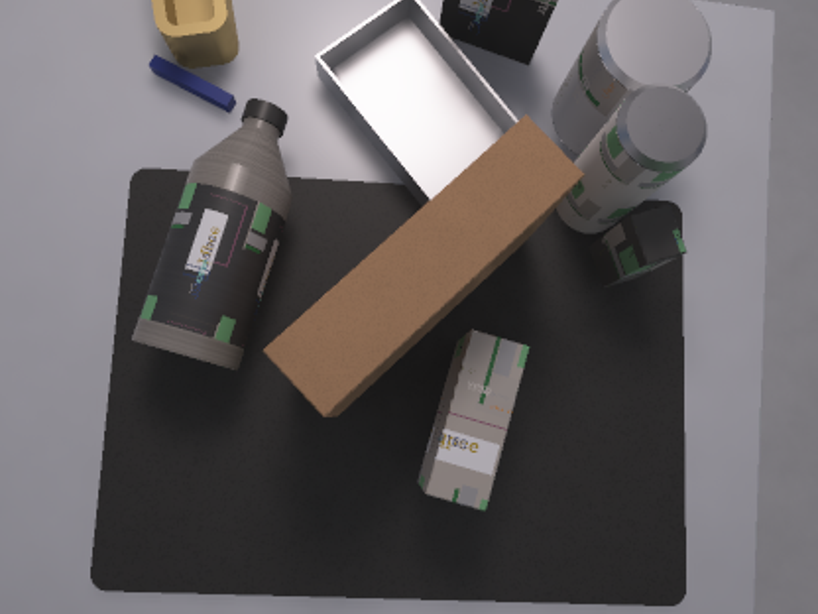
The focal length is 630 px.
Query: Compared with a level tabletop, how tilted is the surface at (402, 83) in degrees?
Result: 0°
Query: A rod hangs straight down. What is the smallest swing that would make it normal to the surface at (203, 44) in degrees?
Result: 89°
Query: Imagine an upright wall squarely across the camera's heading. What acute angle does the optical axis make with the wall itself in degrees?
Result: 10°
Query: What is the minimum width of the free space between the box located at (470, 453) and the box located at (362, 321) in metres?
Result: 0.02 m
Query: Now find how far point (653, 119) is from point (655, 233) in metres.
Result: 0.08 m
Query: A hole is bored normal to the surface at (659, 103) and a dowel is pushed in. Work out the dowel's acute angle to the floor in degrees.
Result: 90°
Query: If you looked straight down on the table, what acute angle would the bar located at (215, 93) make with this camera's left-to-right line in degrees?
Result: 27°
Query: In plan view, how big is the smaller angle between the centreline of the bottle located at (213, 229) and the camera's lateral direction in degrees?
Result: 74°
